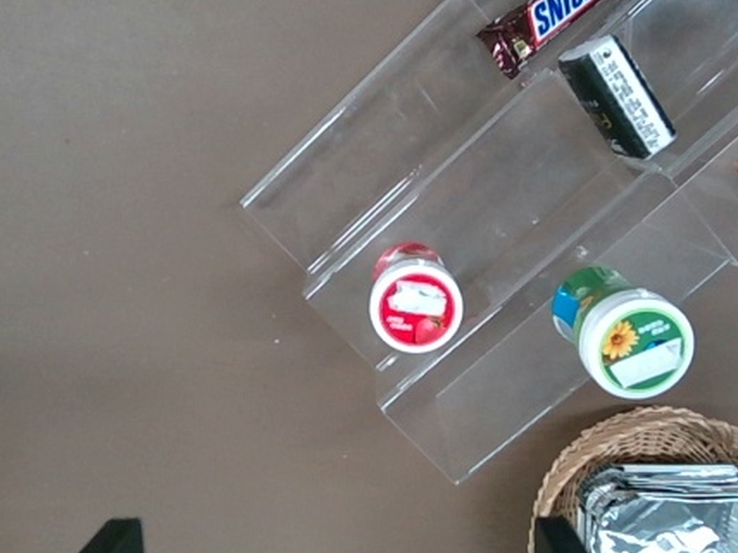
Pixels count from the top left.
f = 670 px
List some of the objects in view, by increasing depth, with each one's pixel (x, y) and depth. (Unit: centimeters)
white jar green label: [633, 341]; 33.4 cm
chocolate bar: [606, 81]; 39.1 cm
white jar red label: [414, 304]; 39.3 cm

